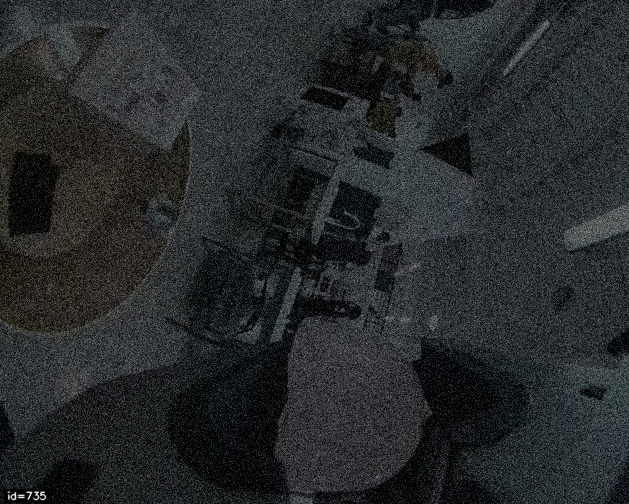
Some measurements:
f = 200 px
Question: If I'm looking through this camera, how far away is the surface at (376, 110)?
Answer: Around 2.42 m.

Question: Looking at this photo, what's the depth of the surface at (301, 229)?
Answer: 2.07 m or so.

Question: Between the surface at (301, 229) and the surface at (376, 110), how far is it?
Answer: Estimated: 2.11 m.

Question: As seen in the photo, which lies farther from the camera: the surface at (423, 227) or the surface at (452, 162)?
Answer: The more distant is the surface at (423, 227).

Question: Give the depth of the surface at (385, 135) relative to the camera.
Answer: Approximately 2.45 m.

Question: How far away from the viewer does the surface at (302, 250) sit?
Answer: I'd say 2.17 m.

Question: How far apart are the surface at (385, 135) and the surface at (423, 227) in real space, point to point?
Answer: Somewhere around 2.31 m.

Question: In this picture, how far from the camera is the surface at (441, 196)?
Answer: The depth is 2.00 m.

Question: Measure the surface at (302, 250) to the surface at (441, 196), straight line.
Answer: roughly 1.77 m

